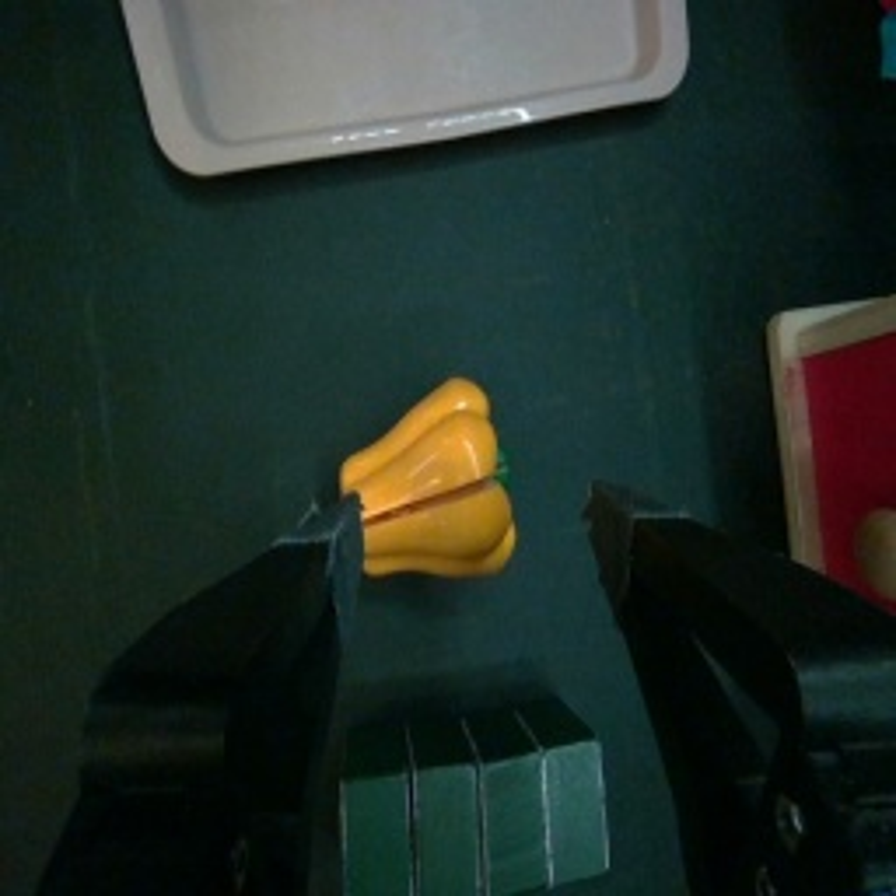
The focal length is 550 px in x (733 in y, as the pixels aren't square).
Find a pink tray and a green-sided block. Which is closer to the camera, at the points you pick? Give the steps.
Pink tray: pixel (404, 71), depth ≈ 23.3 cm
Green-sided block: pixel (474, 813), depth ≈ 18.8 cm
Depths: 18.8 < 23.3
Closer to the camera: green-sided block
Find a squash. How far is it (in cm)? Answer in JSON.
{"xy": [435, 481], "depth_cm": 19.5}
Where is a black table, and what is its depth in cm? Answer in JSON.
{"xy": [211, 386], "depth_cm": 21.3}
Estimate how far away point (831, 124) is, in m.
0.277
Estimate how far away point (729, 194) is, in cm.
25.8
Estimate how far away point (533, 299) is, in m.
0.238
